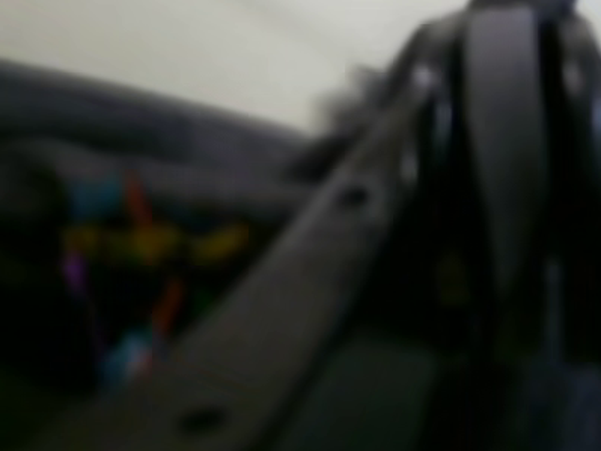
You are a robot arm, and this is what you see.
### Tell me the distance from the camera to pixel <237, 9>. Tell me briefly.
About 18.5 in from the camera.

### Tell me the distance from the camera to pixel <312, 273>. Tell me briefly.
About 3.1 in from the camera.

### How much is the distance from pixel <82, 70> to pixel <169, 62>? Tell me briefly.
Best guess: 1.8 in.

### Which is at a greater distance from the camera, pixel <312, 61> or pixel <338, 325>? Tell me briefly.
Pixel <312, 61>, I'd say.

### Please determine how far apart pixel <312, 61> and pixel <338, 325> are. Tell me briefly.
~14.8 in

